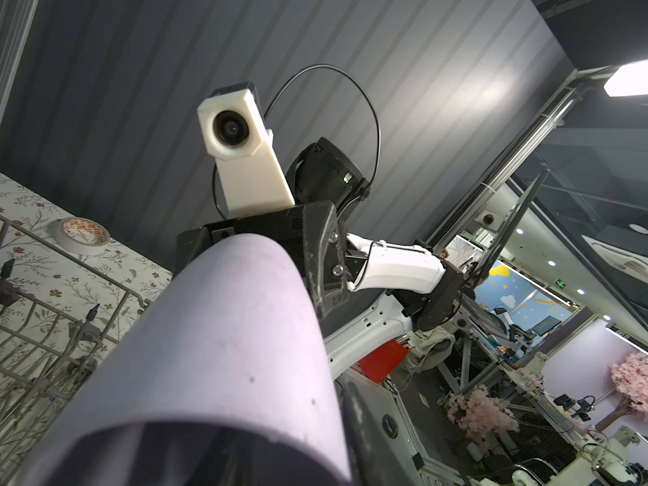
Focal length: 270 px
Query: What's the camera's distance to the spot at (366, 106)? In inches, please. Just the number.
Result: 25.0
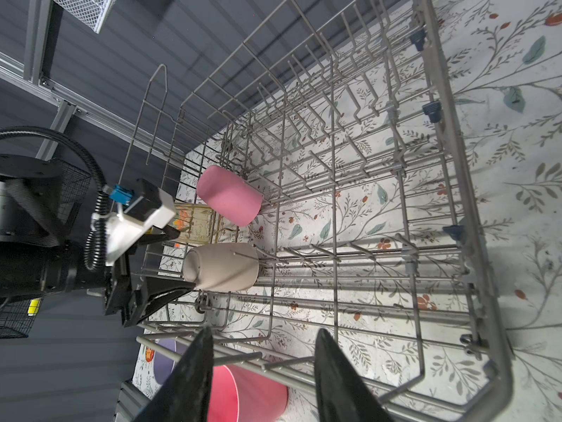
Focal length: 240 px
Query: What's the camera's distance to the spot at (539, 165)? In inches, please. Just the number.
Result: 9.9
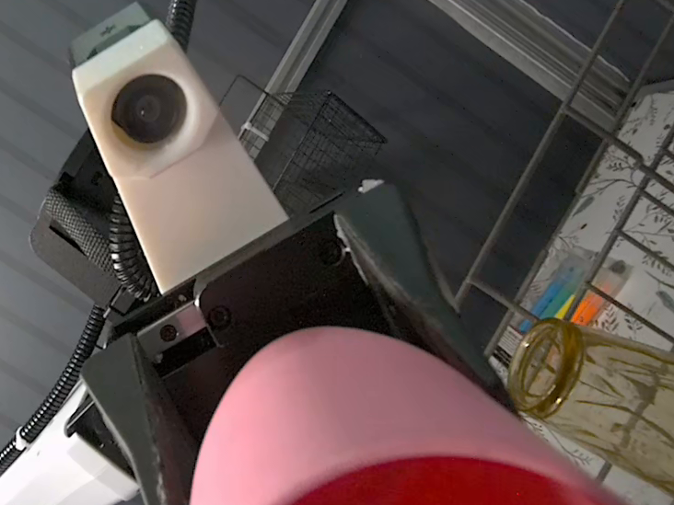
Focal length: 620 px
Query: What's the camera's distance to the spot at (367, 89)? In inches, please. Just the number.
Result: 32.5
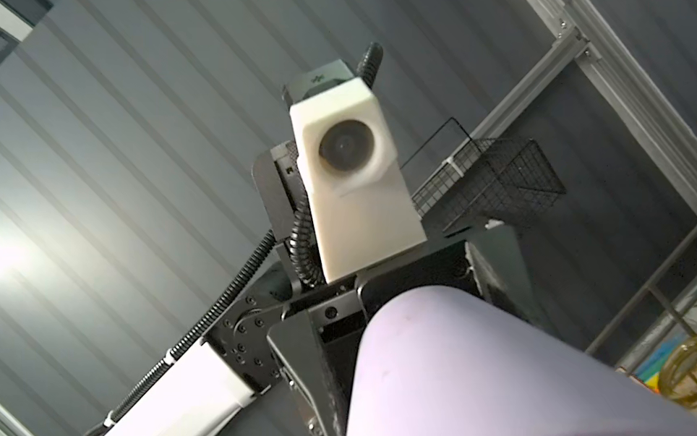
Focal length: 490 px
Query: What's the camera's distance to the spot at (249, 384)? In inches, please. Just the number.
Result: 12.9
